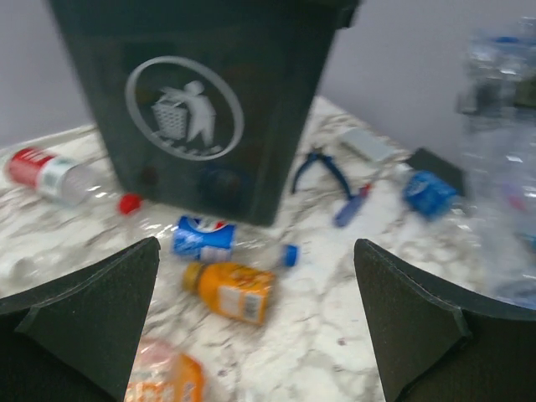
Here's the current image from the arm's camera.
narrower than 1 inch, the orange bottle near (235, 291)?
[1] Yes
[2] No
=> 2
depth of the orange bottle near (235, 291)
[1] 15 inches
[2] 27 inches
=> 1
